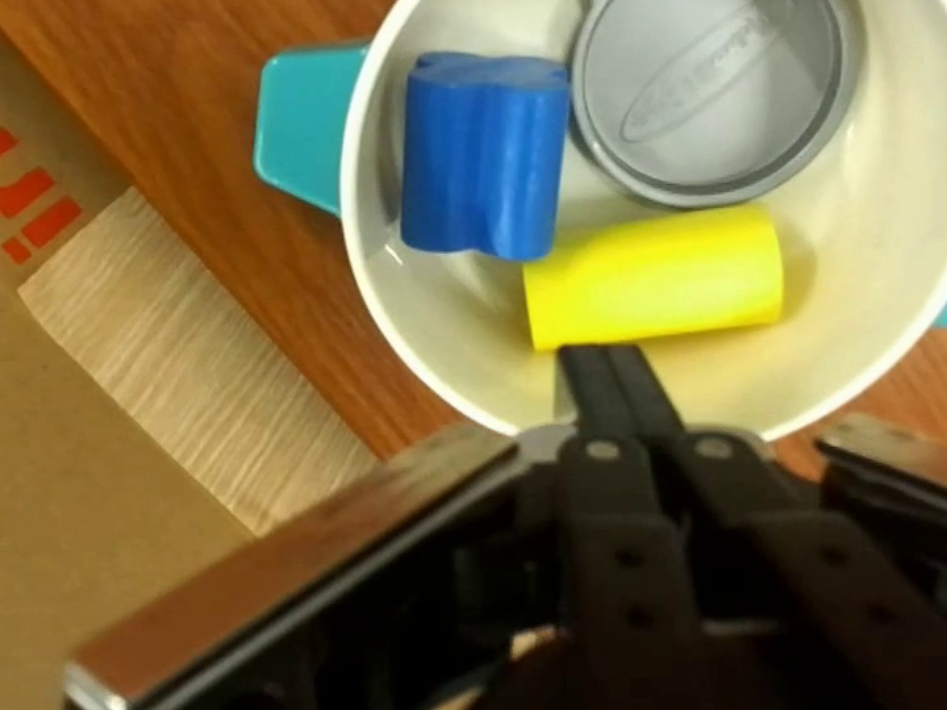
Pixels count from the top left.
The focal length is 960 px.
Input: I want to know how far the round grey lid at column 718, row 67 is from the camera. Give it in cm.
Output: about 23.5 cm
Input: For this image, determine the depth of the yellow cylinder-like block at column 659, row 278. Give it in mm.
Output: about 232 mm
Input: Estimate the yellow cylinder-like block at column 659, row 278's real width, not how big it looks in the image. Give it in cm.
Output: about 2.9 cm
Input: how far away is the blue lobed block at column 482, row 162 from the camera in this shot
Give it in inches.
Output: about 8.4 in
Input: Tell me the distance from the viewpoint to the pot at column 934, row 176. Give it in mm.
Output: about 199 mm
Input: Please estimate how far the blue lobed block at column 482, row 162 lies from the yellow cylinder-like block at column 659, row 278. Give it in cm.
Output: about 5.3 cm
